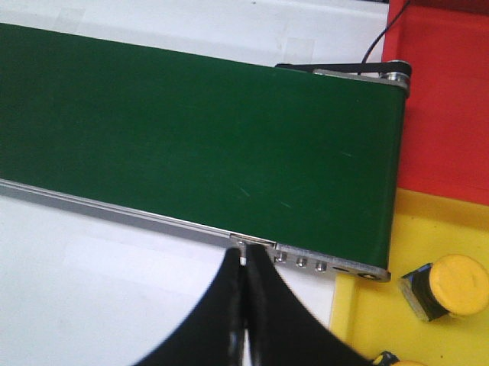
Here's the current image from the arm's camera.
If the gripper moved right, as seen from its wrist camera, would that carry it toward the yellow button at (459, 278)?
yes

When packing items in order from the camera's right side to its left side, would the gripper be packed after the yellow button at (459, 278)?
yes

